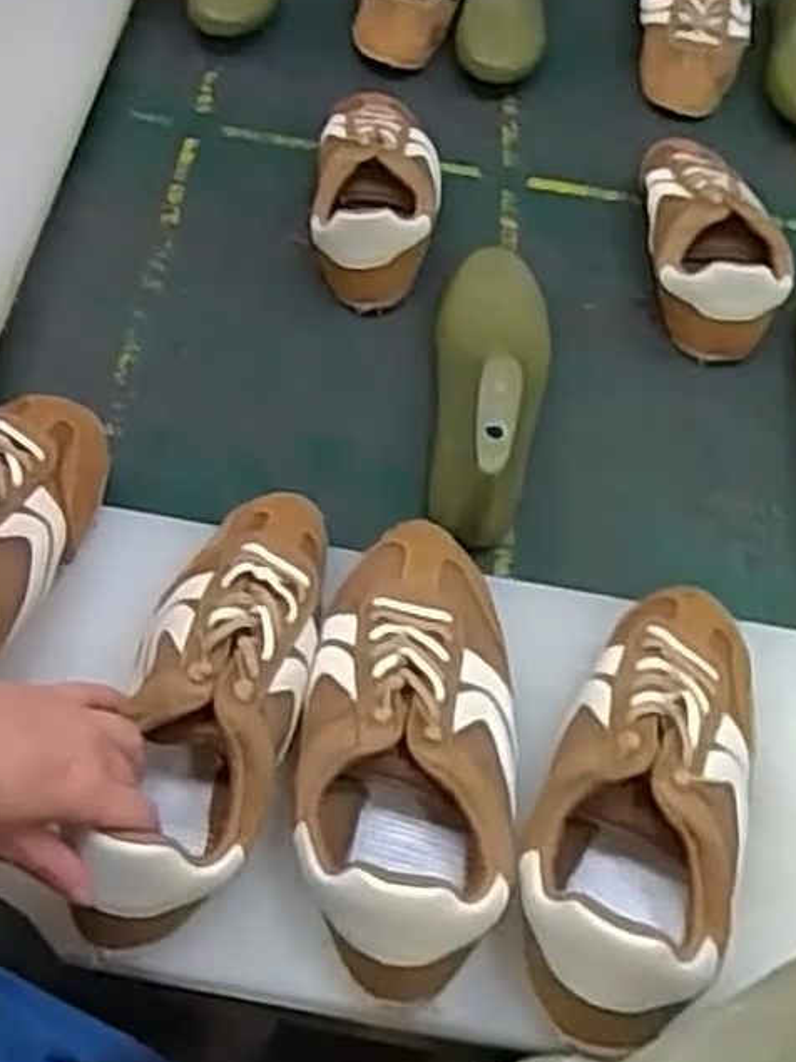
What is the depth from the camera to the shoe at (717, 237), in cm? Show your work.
Edges: (686, 137), (732, 363)
Real span across the line of sight ≈ 18.2 cm
Span in the image = √((732 − 686)² + (363 − 137)²) = 231 px
Focal length ≈ 1130 px
Distance = focal length × real span ÷ span in the image = 1130 × 18.2 ÷ 231 = 89.0 cm
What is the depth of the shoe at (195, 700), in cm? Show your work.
Edges: (280, 493), (138, 947)
Real span across the line of sight ≈ 24.0 cm
Span in the image = √((280 − 138)² + (947 − 493)²) = 476 px
Distance = focal length × real span ÷ span in the image = 1130 × 24.0 ÷ 476 = 57.0 cm
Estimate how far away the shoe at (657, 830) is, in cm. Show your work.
Edges: (678, 586), (598, 1053)
Real span across the line of sight ≈ 23.4 cm
Span in the image = √((678 − 598)² + (1053 − 586)²) = 474 px
Distance = focal length × real span ÷ span in the image = 1130 × 23.4 ÷ 474 = 55.8 cm
